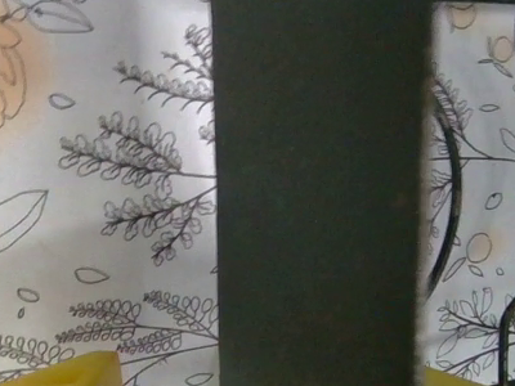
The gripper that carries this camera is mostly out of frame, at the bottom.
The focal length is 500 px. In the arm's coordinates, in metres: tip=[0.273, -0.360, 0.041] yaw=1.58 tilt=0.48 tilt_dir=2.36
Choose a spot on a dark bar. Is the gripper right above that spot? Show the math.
Dark bar: at (331, 300)
Going straight down, the gripper lands at: (187, 326)
Gap right in the image ≈ -0.001 m
Gap up in the image ≈ 0.026 m
Image right, in the arm's axes = (cos(yaw), sin(yaw)) = (cos(1.58), sin(1.58)) = (-0.009, 1.000)
Image up, in the arm's axes = (-sin(yaw), cos(yaw)) = (-1.000, -0.009)
Move = gap right × image right + gap up × image up = -0.001 × (-0.009, 1.000) + 0.026 × (-1.000, -0.009) = (-0.026, -0.001) m
New position = tip + move = (0.273, -0.360) + (-0.026, -0.001) = (0.247, -0.361) m
Length of the move = √((-0.026)² + (-0.001)²) = 0.026 m
Lined up (within 0.02 m)? 0.026 ≥ 0.02, so no
